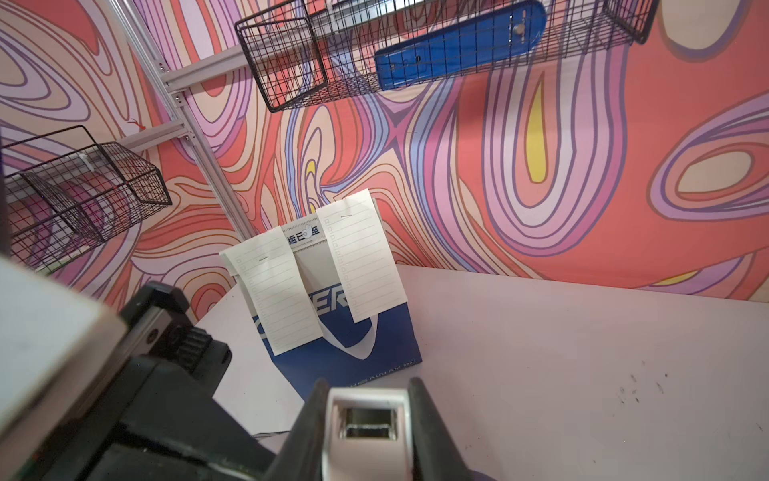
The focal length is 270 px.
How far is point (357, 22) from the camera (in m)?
0.384
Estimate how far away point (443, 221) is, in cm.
55.5
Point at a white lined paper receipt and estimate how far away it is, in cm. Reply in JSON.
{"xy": [351, 223], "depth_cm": 34.2}
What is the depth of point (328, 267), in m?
0.354
